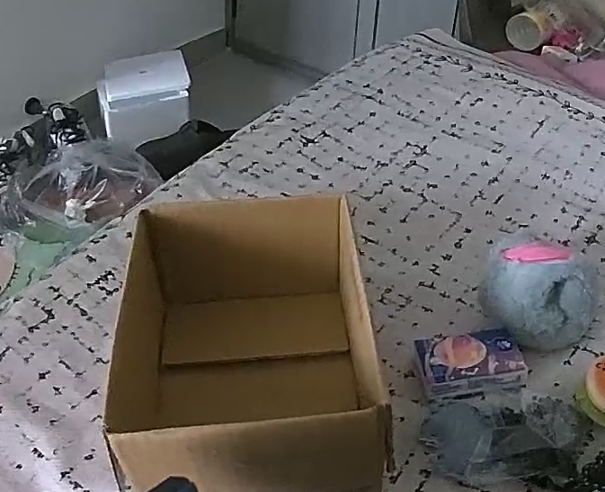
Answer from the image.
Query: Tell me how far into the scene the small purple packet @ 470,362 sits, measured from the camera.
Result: about 17.6 in
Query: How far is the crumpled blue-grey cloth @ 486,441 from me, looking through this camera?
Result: about 15.4 in
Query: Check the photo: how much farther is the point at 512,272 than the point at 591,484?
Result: about 3.9 in
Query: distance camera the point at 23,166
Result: about 50.9 in
